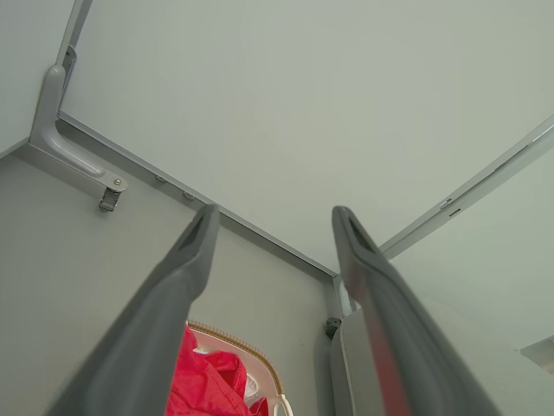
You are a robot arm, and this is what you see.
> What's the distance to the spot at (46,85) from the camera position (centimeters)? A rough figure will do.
Around 48 cm.
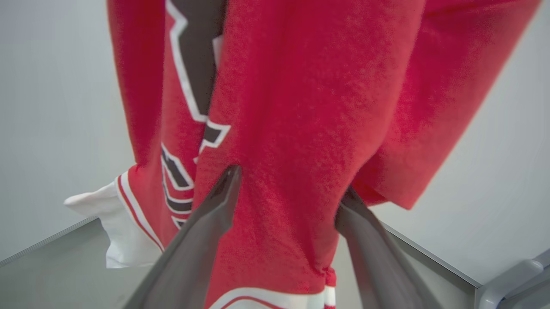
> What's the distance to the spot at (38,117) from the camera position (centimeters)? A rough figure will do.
Around 39 cm.
